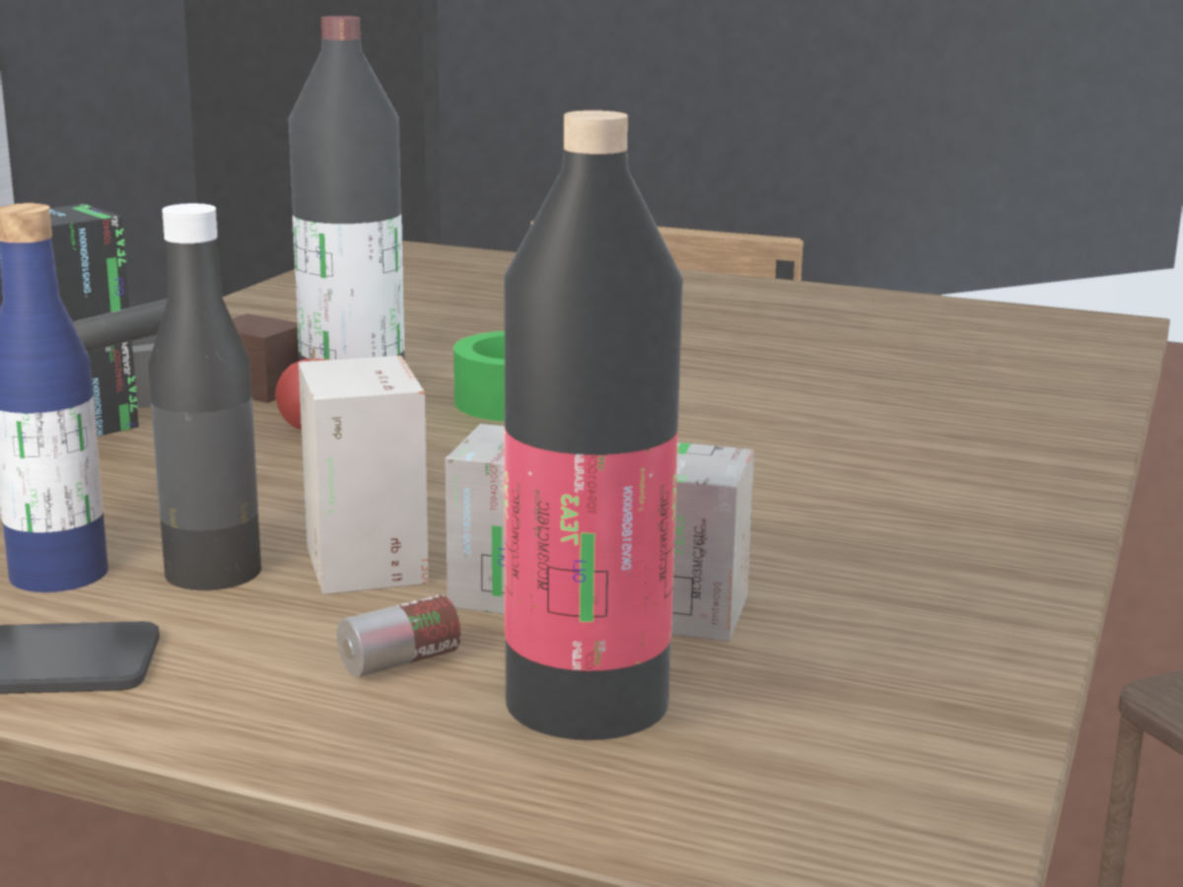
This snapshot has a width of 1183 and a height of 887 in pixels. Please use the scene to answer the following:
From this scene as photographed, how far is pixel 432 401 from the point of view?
137.2cm

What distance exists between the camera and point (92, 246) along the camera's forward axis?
1.230 m

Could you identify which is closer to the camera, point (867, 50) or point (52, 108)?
point (52, 108)

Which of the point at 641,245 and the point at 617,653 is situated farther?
the point at 617,653

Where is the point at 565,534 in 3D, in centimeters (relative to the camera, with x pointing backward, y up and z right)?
(-80.0, -4.5, -1.3)

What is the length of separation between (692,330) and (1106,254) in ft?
15.483

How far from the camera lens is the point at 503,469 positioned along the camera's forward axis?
94.6 cm

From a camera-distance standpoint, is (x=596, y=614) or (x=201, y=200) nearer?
(x=596, y=614)

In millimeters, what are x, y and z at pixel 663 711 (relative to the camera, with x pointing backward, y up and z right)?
(-860, -141, 38)

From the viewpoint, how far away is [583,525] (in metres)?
0.797

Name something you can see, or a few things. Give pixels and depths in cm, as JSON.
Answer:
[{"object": "battery", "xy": [398, 635], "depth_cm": 89.2}, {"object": "box", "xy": [364, 473], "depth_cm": 98.2}]

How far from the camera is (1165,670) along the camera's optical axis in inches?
116.75

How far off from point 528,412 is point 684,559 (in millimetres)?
186

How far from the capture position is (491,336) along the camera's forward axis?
4.554 ft

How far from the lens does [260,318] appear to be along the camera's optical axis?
140.0 centimetres

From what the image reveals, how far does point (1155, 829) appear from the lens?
246.5 cm

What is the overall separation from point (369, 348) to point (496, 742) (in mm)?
569

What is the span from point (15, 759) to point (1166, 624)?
271.7cm
